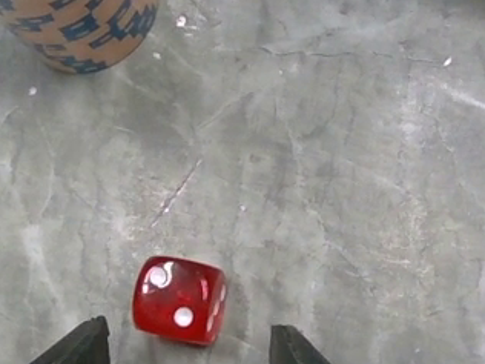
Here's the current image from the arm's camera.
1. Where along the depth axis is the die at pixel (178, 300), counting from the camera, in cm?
14.7 cm.
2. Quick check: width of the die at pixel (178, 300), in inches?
0.8 in.
